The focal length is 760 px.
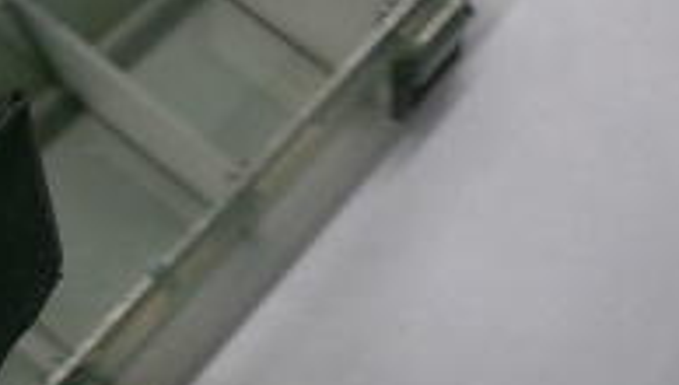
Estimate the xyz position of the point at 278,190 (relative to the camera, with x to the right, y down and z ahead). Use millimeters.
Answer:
(-14, 0, 176)

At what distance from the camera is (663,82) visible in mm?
210

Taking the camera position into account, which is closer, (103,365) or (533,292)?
(103,365)

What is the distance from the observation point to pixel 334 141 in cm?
19.6

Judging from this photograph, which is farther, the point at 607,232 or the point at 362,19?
the point at 607,232

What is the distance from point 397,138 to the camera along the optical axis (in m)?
0.198

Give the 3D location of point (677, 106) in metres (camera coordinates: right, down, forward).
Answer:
(0.095, -0.024, 0.208)

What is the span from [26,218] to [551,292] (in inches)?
5.37

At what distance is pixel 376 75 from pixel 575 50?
72mm

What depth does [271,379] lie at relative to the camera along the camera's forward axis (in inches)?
6.91

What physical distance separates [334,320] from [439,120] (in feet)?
0.197

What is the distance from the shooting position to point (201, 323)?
0.179 metres

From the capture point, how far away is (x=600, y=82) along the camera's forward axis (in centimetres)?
20.9

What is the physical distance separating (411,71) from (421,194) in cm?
3.4

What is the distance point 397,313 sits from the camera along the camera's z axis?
0.183 m

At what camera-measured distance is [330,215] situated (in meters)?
0.190

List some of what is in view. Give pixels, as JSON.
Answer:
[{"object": "box", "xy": [82, 29]}]

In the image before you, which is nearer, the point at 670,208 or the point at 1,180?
the point at 1,180
